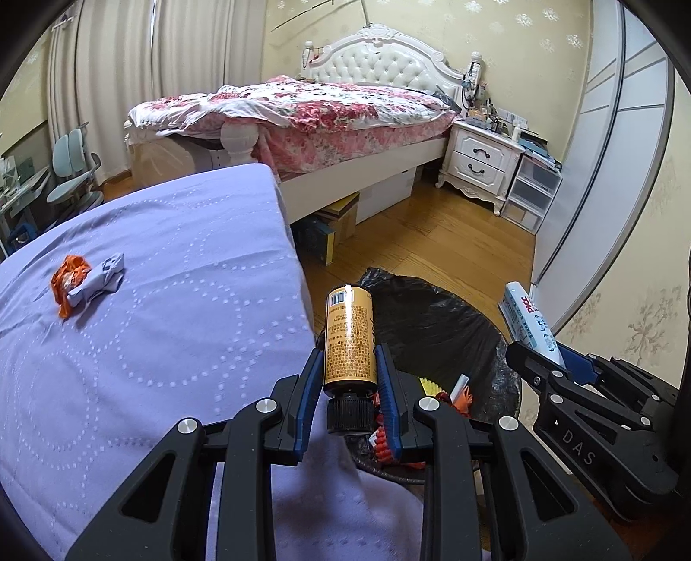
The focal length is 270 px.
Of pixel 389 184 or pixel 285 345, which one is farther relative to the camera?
pixel 389 184

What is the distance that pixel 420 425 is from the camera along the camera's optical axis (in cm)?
7.2

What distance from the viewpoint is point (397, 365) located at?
371mm

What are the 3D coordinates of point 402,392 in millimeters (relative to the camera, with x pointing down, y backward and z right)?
(35, -86, 19)

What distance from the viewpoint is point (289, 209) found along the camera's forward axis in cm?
81.5

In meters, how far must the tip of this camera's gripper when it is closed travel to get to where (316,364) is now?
0.027

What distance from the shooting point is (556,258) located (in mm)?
950

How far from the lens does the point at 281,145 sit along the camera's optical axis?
0.609m

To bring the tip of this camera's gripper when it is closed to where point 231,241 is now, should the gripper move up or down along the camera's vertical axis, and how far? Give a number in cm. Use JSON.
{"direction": "up", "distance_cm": 7.8}

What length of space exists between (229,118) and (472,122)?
175.1cm

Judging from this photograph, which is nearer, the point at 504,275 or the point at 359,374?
the point at 359,374

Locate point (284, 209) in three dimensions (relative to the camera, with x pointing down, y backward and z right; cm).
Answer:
(-9.4, -29.1, -7.2)

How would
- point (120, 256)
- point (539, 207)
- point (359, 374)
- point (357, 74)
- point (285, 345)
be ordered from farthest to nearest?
point (357, 74)
point (539, 207)
point (120, 256)
point (285, 345)
point (359, 374)

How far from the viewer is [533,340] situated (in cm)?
13.3

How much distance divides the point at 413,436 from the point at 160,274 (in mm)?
219

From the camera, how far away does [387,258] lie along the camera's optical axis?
1.162 m

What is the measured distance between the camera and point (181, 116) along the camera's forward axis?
1.951ft

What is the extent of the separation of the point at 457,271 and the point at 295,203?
2.574 ft

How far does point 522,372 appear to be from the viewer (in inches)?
4.83

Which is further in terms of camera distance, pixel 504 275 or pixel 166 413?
pixel 504 275

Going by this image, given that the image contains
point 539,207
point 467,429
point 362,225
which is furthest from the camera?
point 539,207

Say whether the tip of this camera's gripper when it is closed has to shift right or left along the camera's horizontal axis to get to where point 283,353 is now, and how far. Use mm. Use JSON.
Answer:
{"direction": "left", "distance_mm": 36}

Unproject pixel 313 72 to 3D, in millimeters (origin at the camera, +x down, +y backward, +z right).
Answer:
(-2331, -2107, -356)

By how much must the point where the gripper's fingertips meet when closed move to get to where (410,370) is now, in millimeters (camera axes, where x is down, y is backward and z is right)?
(82, -237, 92)

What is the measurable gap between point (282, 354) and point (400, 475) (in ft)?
0.592

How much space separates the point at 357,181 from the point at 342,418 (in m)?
1.076

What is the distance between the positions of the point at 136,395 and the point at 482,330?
39.5cm
